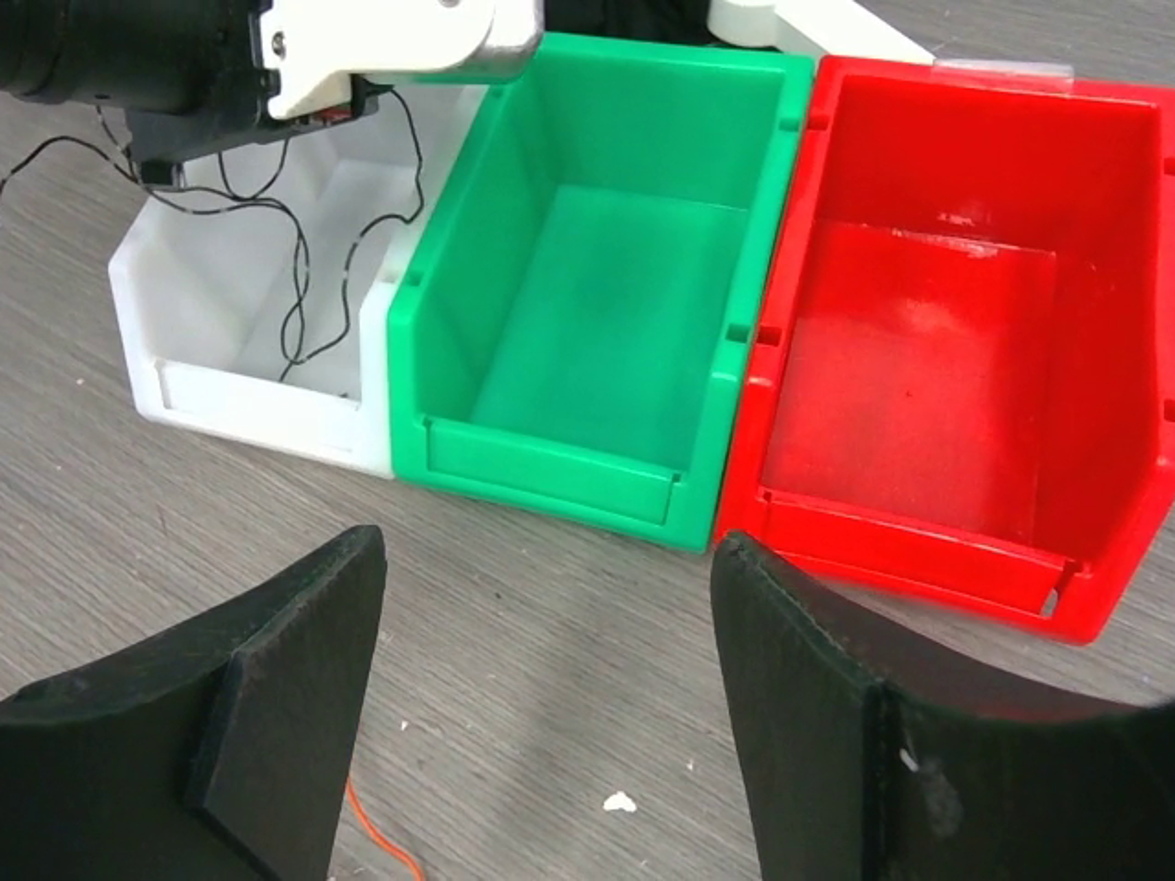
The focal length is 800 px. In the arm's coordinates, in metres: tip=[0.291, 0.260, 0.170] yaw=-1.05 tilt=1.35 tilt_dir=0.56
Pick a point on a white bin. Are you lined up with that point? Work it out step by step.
White bin: at (202, 267)
Spot straight below the gripper: (616, 695)
Offset right in the image ≈ -0.165 m
Offset up in the image ≈ 0.171 m
Image right, in the arm's axes = (cos(yaw), sin(yaw)) = (cos(-1.05), sin(-1.05)) = (0.498, -0.867)
Image up, in the arm's axes = (-sin(yaw), cos(yaw)) = (0.867, 0.498)
Move = offset right × image right + offset up × image up = -0.165 × (0.498, -0.867) + 0.171 × (0.867, 0.498) = (0.066, 0.228) m
New position = tip + move = (0.291, 0.260) + (0.066, 0.228) = (0.357, 0.488) m
Distance to move = √(0.066² + 0.228²) = 0.237 m
Lined up (within 0.02 m)? 0.237 ≥ 0.02, so no
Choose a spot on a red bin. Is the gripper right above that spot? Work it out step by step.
Red bin: at (964, 445)
Spot straight below the gripper: (616, 695)
Offset right in the image ≈ 0.137 m
Offset up in the image ≈ 0.088 m
Image right, in the arm's axes = (cos(yaw), sin(yaw)) = (cos(-1.05), sin(-1.05)) = (0.498, -0.867)
Image up, in the arm's axes = (-sin(yaw), cos(yaw)) = (0.867, 0.498)
Move = offset right × image right + offset up × image up = 0.137 × (0.498, -0.867) + 0.088 × (0.867, 0.498) = (0.145, -0.075) m
New position = tip + move = (0.291, 0.260) + (0.145, -0.075) = (0.436, 0.185) m
Distance to move = √(0.145² + (-0.075)²) = 0.163 m
Lined up (within 0.02 m)? 0.163 ≥ 0.02, so no
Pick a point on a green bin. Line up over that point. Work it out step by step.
Green bin: at (586, 276)
Spot straight below the gripper: (616, 695)
Offset right in the image ≈ -0.006 m
Offset up in the image ≈ 0.182 m
Image right, in the arm's axes = (cos(yaw), sin(yaw)) = (cos(-1.05), sin(-1.05)) = (0.498, -0.867)
Image up, in the arm's axes = (-sin(yaw), cos(yaw)) = (0.867, 0.498)
Move = offset right × image right + offset up × image up = -0.006 × (0.498, -0.867) + 0.182 × (0.867, 0.498) = (0.155, 0.096) m
New position = tip + move = (0.291, 0.260) + (0.155, 0.096) = (0.446, 0.356) m
Distance to move = √(0.155² + 0.096²) = 0.182 m
Lined up before the move (within 0.02 m)? 0.182 ≥ 0.02, so no
